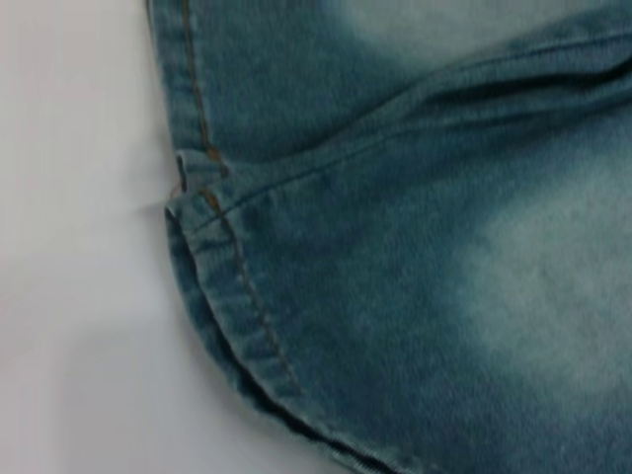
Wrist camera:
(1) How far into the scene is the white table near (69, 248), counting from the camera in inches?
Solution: 9.0
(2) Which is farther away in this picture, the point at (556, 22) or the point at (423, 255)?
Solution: point at (556, 22)
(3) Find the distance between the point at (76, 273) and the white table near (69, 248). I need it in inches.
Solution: 0.4
